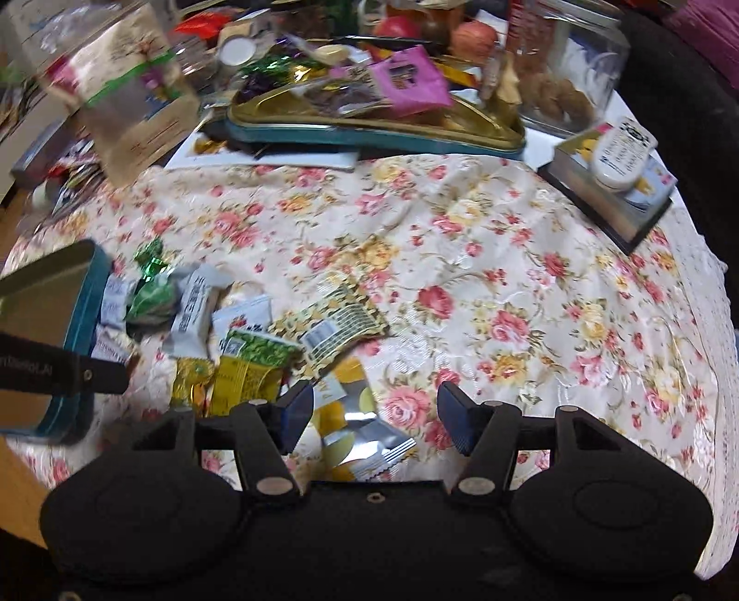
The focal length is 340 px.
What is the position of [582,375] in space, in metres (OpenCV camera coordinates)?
(0.142, 0.049, 0.205)

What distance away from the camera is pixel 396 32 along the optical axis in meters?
0.370

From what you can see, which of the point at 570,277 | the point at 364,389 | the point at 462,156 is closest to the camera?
the point at 364,389

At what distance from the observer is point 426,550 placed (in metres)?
0.042

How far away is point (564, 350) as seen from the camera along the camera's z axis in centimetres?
21.5

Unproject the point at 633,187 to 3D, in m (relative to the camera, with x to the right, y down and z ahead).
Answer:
(0.235, -0.108, 0.239)

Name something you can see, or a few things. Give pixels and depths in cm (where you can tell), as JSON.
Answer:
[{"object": "box", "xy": [608, 206], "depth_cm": 25.2}, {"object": "teal-rimmed tin", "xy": [370, 134], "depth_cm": 27.2}, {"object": "glass jar", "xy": [559, 70]}, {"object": "brown paper bag", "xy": [134, 102], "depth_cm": 27.5}, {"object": "yellow-green packet", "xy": [250, 365], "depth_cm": 19.3}, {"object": "silver-yellow packet", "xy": [365, 430], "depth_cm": 19.2}]

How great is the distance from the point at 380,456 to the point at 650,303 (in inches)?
9.55

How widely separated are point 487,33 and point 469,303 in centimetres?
40.9

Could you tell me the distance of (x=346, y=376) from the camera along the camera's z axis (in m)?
0.211

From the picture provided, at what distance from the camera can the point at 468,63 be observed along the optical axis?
34.3 cm

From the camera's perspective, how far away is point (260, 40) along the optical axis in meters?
0.452

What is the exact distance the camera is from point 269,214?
0.283 m

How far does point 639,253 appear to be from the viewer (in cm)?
25.2

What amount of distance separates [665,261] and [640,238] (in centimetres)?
3.4

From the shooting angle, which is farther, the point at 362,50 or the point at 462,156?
the point at 362,50

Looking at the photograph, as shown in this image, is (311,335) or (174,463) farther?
(311,335)

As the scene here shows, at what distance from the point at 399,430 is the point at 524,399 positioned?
0.081 metres
